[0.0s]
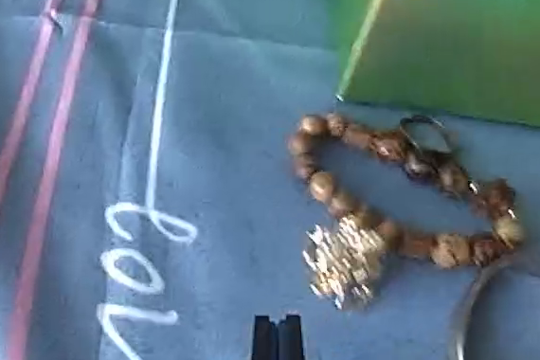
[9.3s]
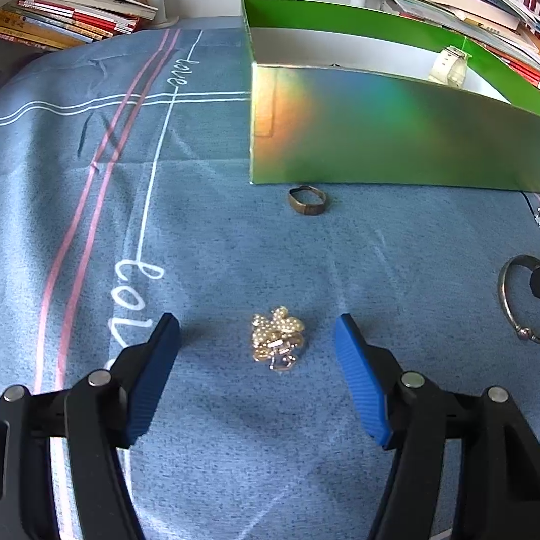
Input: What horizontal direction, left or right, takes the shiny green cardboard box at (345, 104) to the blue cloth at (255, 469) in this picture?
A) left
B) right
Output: A
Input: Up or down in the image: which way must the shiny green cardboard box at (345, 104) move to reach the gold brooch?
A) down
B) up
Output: A
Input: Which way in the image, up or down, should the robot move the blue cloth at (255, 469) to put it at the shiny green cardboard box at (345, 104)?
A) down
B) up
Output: B
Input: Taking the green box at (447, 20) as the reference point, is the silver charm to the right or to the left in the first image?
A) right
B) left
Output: B
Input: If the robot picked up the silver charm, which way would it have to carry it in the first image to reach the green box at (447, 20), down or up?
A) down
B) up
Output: B
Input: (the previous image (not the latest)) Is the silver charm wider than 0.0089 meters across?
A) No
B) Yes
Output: B
